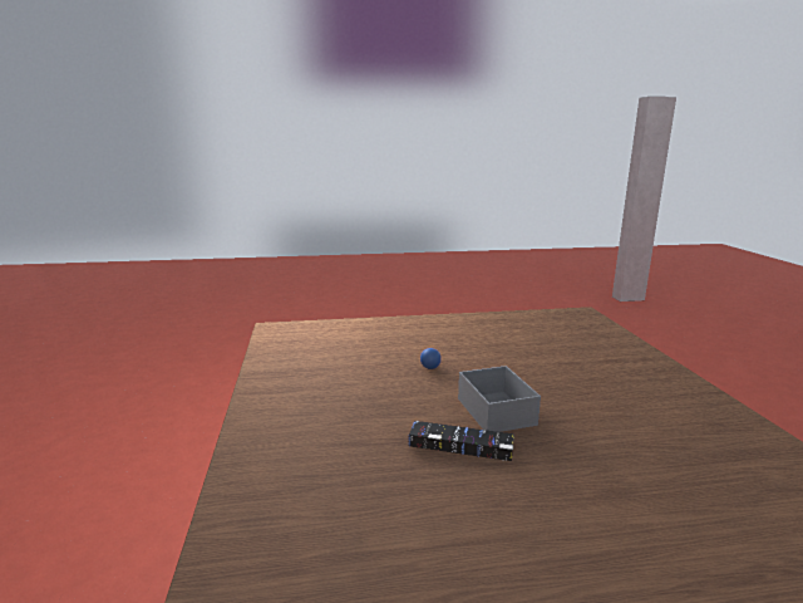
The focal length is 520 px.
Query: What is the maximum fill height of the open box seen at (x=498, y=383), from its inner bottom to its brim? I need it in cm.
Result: 5.1 centimetres
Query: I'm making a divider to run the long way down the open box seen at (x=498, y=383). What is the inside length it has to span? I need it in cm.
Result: 11.4 centimetres
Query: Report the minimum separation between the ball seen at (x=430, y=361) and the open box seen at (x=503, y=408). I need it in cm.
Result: 11.3 centimetres
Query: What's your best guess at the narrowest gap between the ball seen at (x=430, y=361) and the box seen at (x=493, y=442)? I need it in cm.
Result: 21.8 centimetres
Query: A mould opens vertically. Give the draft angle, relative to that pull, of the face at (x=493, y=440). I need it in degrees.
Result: 88°
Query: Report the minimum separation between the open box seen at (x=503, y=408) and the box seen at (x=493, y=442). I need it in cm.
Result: 2.3 centimetres
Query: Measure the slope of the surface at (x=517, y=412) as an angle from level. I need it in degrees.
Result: 90°
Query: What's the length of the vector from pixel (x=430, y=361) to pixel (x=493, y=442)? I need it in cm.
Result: 28.8 centimetres
